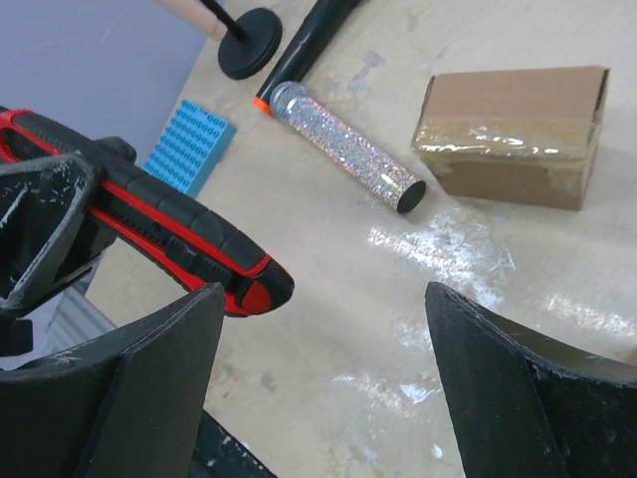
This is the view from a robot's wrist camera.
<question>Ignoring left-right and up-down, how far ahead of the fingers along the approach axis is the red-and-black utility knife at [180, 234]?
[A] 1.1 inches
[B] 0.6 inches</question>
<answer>A</answer>
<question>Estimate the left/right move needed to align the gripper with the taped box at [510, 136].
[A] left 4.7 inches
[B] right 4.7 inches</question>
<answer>B</answer>
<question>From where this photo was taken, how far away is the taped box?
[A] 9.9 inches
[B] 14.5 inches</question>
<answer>A</answer>
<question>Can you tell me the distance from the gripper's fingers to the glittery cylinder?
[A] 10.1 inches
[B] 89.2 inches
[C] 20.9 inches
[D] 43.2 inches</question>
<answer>A</answer>
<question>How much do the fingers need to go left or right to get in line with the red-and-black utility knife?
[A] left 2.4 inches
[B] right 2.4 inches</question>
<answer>A</answer>
